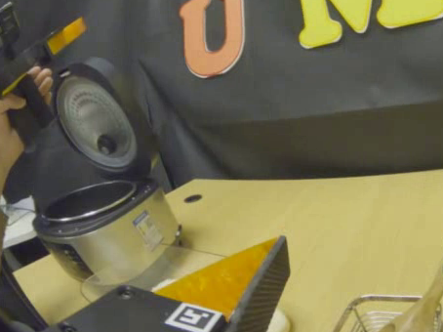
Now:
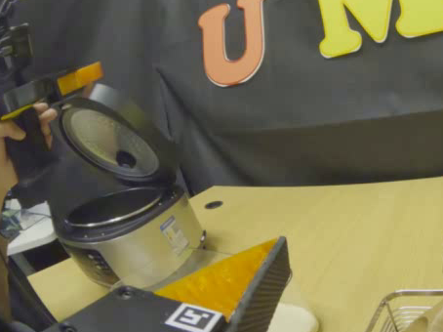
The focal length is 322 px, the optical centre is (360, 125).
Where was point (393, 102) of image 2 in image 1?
[373, 94]
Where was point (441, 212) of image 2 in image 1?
[420, 210]
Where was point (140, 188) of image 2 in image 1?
[116, 182]
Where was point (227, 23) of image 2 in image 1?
[208, 14]
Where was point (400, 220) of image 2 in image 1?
[378, 217]
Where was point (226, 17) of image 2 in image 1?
[207, 7]
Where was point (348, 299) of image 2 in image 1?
[321, 299]
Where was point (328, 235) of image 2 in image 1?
[304, 233]
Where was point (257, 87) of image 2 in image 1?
[236, 78]
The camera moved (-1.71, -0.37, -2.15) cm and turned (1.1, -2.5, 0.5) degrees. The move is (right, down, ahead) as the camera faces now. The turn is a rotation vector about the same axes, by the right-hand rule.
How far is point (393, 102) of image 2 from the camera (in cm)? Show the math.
Match in image 1: (373, 94)
Lens distortion: small
With the camera's turn undone = (373, 94) rotated by (-1.1, 2.5, -0.5) degrees = (387, 100)
Parallax in x = 387 − 393 = -6 px, too small to triangulate
Depth ≈ 70.3 cm
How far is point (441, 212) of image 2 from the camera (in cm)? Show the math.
Match in image 1: (420, 210)
Lens distortion: too large to triangulate
Depth ≈ 55.7 cm
